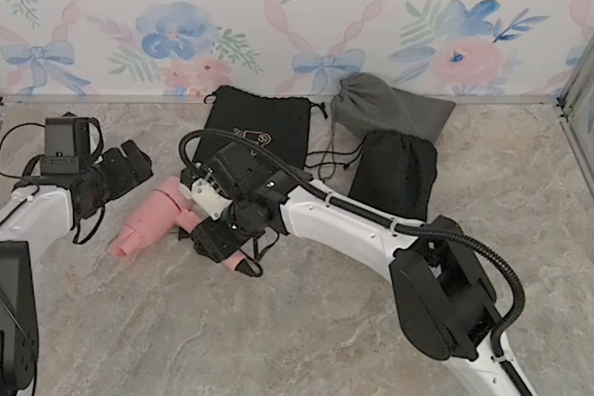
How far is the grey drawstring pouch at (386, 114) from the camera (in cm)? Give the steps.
Real size ≈ 20.7 cm
Endpoints: (334, 96), (439, 131)
Size in pixels = sqrt((439 - 334)^2 + (131 - 96)^2) = 111 px
Focal length ≈ 610 px
Depth = focal length * real size / size in pixels = 610 * 20.7 / 111 = 113.8 cm
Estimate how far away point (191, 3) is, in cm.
110.2
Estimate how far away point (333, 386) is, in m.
0.873
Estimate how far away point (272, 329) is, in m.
0.928
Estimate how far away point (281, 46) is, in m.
1.168
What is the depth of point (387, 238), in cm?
64.4
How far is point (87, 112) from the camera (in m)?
1.213
